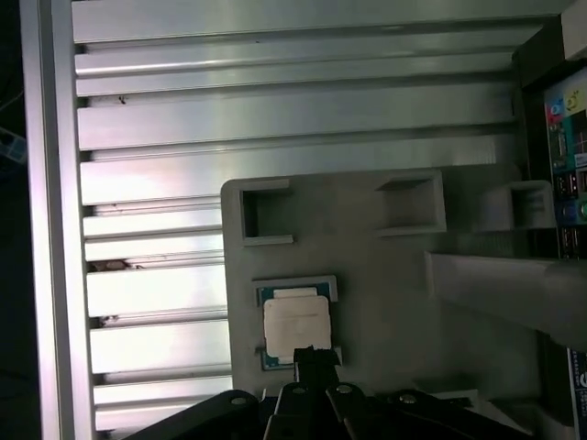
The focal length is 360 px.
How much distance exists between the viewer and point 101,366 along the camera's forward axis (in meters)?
0.254

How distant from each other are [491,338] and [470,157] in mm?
131

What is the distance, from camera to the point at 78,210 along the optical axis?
257 mm

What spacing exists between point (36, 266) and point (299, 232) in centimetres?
18.8

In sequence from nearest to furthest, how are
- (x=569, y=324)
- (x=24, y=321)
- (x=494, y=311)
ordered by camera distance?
(x=569, y=324) < (x=494, y=311) < (x=24, y=321)

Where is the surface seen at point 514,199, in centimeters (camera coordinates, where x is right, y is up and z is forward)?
(14.7, 1.7, 23.9)

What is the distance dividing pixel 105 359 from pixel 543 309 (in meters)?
0.264

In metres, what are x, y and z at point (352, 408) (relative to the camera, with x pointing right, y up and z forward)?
(0.017, -0.053, 0.103)

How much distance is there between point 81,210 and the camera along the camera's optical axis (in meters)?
0.258

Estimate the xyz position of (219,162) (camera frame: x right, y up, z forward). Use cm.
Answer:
(-5.3, 4.4, 26.0)

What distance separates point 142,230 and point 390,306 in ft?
0.602

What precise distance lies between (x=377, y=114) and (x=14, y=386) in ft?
4.138

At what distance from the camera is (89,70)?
0.857 ft

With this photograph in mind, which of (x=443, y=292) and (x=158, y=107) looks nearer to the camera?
(x=443, y=292)

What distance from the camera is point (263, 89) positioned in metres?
0.264

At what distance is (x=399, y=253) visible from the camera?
255mm

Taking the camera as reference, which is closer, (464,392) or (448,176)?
(464,392)

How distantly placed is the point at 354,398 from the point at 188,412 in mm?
49

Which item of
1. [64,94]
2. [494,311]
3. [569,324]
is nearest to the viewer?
[569,324]

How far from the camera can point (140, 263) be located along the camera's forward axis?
25.9cm

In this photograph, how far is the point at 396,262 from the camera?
255 mm

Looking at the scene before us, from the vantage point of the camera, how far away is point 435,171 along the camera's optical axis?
219 mm

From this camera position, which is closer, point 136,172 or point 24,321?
point 136,172
